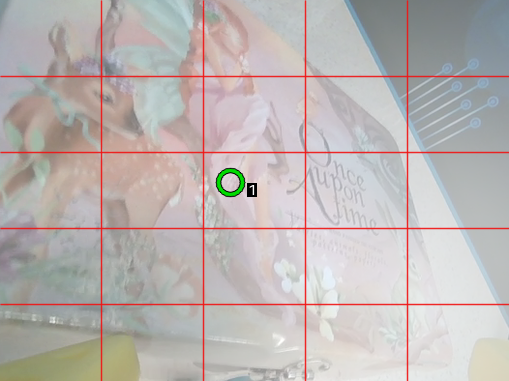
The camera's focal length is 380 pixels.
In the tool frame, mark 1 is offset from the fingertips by 2.7 cm left, 2.2 cm up and 6.2 cm forward.
